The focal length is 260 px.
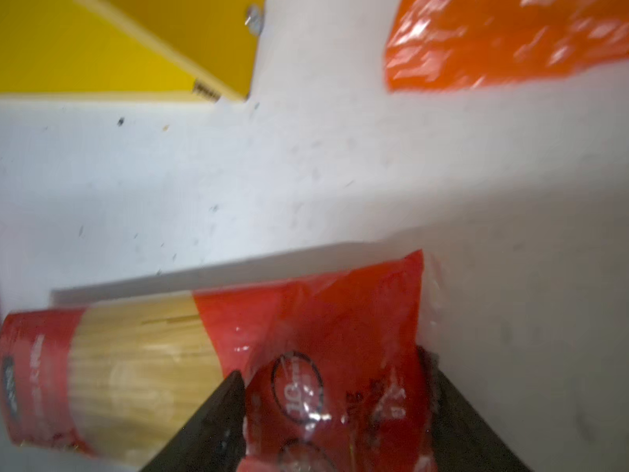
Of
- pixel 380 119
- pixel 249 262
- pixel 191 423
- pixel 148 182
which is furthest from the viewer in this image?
pixel 148 182

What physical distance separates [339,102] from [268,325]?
0.091m

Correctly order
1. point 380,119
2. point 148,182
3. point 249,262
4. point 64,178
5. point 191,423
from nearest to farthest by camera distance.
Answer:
point 191,423, point 380,119, point 249,262, point 148,182, point 64,178

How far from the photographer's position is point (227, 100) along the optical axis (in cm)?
14.5

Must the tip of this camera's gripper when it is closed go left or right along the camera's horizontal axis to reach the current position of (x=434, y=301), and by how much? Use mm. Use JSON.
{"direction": "right", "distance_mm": 38}

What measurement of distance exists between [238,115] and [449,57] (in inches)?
3.99

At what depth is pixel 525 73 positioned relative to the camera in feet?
0.258

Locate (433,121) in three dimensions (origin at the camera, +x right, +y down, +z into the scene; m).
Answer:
(0.045, -0.040, 0.096)

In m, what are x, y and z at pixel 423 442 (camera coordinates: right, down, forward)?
(0.033, 0.058, 0.077)

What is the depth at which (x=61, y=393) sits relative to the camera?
15.8 centimetres

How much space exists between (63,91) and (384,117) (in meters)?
0.242

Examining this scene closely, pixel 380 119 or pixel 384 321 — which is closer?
pixel 384 321

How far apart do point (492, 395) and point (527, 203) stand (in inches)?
2.42

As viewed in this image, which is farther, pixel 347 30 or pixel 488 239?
pixel 347 30

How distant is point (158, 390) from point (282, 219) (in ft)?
0.293

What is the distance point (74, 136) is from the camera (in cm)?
22.1

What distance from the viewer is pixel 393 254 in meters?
0.102

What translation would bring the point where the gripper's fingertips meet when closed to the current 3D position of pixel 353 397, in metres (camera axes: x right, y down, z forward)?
(0.005, -0.004, -0.015)

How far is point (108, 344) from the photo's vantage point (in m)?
0.143

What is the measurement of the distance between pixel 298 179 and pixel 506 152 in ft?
0.269

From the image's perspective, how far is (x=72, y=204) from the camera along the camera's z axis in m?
0.219

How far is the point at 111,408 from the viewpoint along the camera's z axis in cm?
13.9

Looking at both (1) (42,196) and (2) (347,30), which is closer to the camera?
(2) (347,30)

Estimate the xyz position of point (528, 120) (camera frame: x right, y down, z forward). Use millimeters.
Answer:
(71, -36, 82)

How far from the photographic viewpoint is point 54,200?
233 millimetres

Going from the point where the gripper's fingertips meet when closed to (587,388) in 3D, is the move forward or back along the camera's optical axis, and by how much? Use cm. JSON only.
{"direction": "back", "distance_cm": 2.1}

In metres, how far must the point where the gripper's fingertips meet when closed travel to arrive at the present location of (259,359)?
0.027
